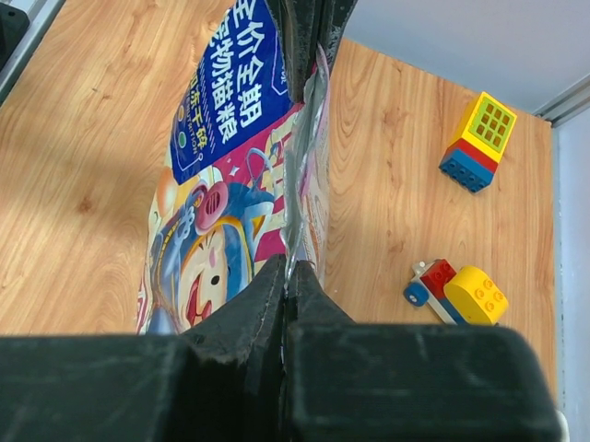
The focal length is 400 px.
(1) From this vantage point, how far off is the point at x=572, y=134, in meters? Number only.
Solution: 0.611
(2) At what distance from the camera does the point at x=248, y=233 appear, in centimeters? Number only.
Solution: 18.6
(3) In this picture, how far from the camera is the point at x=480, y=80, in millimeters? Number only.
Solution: 639
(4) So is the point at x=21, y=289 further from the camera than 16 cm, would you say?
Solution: Yep
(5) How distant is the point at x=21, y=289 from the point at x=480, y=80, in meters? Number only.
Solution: 0.687
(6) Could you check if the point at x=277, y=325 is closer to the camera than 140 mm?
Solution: Yep
